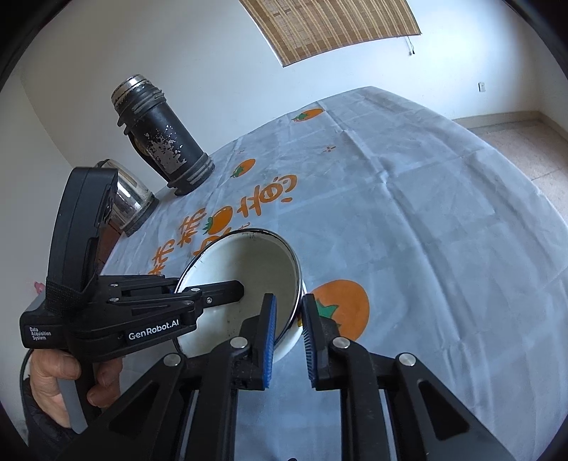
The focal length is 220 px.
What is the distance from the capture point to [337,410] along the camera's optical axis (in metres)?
0.10

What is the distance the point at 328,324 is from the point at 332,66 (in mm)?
1750

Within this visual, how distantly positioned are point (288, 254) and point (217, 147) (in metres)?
1.84

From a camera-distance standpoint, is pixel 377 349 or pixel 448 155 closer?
pixel 377 349

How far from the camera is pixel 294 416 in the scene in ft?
0.36

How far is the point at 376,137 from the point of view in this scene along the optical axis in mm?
271

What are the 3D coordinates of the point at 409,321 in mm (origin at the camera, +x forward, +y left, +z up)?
(118, -79, -50)

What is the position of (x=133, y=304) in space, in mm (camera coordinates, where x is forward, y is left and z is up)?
(106, 93, -37)

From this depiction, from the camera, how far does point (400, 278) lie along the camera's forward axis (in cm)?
13.9

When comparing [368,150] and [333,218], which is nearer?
[333,218]

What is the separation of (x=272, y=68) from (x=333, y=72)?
45.1 centimetres

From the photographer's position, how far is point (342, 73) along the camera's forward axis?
120.9 cm

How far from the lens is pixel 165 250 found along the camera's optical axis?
0.34 metres

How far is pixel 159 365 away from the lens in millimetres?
61

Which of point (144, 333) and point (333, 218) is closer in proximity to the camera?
point (144, 333)

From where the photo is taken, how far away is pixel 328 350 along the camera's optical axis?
7.7 cm

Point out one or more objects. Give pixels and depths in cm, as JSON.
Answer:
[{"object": "shiny kettle", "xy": [131, 202], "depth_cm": 52.3}, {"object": "tall black flask", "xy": [160, 135], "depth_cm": 37.5}]

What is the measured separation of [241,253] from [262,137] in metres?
0.42
